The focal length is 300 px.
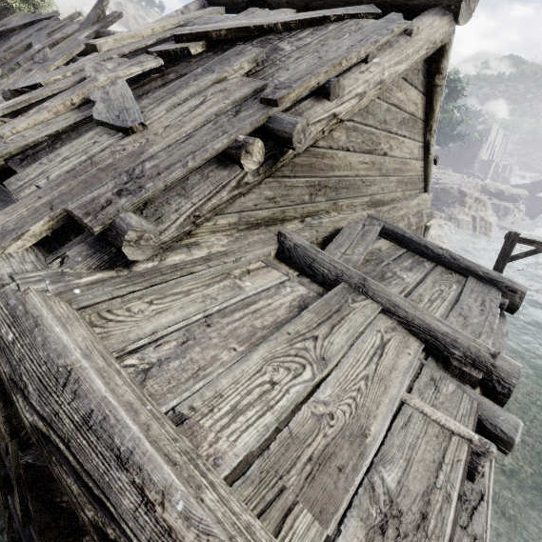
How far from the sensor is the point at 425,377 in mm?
2131

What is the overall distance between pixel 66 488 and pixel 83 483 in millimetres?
100

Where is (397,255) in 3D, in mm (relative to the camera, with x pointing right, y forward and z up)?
(1711, 4107, 200)

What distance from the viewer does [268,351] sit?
73.6 inches

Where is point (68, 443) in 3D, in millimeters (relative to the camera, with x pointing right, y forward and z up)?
(-767, 1142, -654)

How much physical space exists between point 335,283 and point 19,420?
234 cm

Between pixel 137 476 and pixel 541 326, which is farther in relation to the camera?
pixel 541 326

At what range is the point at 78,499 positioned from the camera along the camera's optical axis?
1.07 meters

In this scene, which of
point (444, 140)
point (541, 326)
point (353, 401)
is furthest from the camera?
point (444, 140)

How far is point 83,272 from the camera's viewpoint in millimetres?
1769

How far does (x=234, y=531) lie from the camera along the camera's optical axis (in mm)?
983

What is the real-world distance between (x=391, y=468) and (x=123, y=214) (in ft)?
6.60

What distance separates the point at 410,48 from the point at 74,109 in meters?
3.51

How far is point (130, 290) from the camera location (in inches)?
75.1

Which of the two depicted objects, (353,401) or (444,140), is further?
(444,140)

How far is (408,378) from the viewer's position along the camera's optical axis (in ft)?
6.59

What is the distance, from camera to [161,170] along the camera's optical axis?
81.6 inches

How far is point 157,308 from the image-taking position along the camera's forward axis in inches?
76.5

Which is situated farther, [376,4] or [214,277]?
[376,4]

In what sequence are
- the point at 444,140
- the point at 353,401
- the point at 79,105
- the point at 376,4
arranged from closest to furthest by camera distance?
the point at 353,401 → the point at 79,105 → the point at 376,4 → the point at 444,140

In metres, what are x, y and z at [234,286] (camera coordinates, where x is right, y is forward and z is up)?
(-0.28, 2.41, -0.12)

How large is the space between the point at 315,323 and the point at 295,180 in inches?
62.1

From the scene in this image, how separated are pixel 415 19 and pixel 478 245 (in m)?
28.2
